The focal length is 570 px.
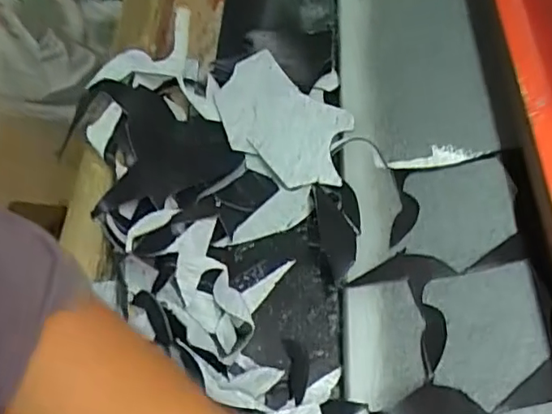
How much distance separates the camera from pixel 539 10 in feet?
3.127

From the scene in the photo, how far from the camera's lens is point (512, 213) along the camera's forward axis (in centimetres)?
50.8

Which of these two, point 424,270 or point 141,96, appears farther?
point 141,96

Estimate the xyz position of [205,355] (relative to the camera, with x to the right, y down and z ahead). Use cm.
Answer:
(-5.3, 11.2, 43.7)

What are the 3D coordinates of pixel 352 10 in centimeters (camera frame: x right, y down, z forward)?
(10.4, -26.7, 77.5)

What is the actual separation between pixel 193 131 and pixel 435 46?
44.9cm

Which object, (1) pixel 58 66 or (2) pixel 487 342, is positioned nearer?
(2) pixel 487 342

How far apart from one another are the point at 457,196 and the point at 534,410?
0.196m

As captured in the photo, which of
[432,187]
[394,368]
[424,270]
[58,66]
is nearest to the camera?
[394,368]

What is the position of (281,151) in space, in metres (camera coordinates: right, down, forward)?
(0.005, -0.053, 0.544)

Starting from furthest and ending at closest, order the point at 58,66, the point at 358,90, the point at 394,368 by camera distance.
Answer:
1. the point at 58,66
2. the point at 358,90
3. the point at 394,368

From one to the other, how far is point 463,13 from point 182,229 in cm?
49.6

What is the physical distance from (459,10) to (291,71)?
28.3 cm

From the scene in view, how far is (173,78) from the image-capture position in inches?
21.69

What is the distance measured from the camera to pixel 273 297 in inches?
19.72

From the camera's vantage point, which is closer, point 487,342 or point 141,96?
point 487,342

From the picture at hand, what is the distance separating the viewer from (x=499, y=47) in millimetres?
838

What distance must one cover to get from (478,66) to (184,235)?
0.612 metres

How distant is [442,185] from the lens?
0.529 meters

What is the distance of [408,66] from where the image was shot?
35.24 inches

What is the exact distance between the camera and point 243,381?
1.459 ft

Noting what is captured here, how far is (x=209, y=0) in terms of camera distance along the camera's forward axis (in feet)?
2.127

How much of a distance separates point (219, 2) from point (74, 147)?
9.61 inches
